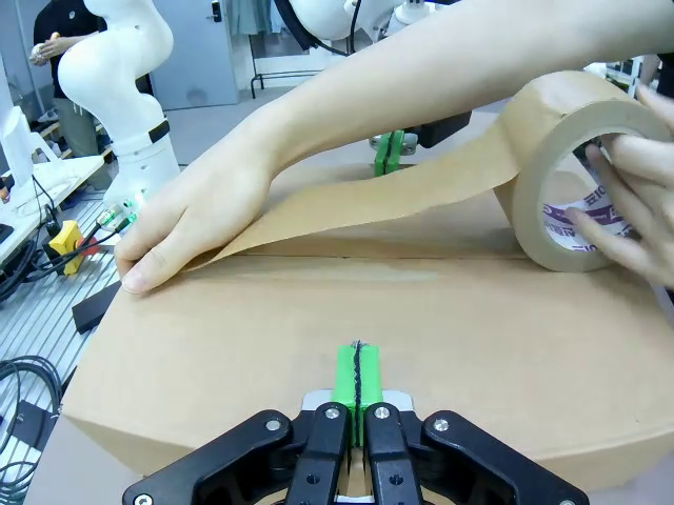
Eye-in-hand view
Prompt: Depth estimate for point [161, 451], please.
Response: Roughly 14.2 cm.

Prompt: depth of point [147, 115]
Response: Maybe 57.0 cm.

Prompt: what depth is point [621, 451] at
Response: It's roughly 12.4 cm from the lens.

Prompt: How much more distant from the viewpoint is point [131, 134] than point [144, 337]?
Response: 39.3 cm.

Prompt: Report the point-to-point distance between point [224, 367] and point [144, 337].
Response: Looks like 5.1 cm.

